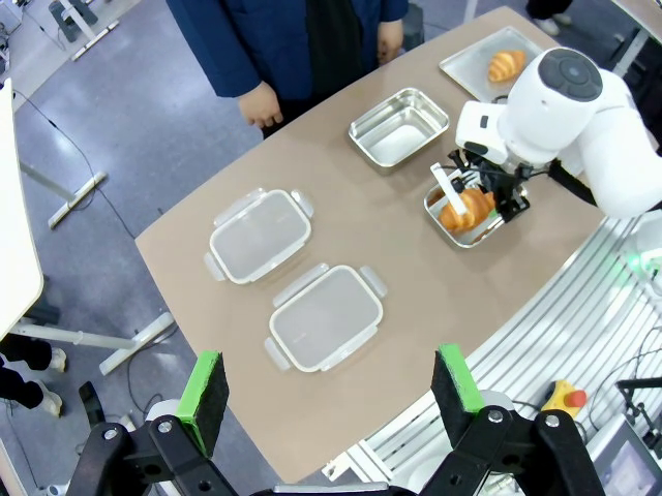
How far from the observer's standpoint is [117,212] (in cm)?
182.7

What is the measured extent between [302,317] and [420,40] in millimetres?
1420

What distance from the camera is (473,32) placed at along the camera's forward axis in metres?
0.830

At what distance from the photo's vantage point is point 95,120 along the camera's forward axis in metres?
2.045

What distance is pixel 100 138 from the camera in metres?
1.990

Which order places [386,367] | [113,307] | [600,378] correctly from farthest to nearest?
[113,307], [600,378], [386,367]

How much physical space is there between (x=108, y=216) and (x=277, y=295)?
1.638m

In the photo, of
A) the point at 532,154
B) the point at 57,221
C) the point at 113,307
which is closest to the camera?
the point at 532,154

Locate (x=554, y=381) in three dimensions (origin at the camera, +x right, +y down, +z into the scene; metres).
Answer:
(0.505, 0.289, 0.707)

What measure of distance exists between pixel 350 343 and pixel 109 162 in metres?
1.996

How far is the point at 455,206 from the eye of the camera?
483 millimetres

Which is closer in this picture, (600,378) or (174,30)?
(600,378)

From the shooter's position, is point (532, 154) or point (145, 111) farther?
point (145, 111)

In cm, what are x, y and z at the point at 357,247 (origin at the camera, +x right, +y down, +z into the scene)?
(4.9, -1.1, 69.4)

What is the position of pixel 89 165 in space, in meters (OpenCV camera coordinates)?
(-1.491, -0.543, 1.944)

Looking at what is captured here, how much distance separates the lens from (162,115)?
6.469 feet

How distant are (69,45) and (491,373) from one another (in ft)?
12.544

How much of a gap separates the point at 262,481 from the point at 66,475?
1203mm

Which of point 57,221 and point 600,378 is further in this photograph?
point 57,221

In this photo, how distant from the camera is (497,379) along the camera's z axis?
72.6cm

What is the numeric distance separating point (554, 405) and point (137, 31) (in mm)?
3285

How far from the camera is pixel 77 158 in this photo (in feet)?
6.487

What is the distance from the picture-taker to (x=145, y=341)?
5.098ft
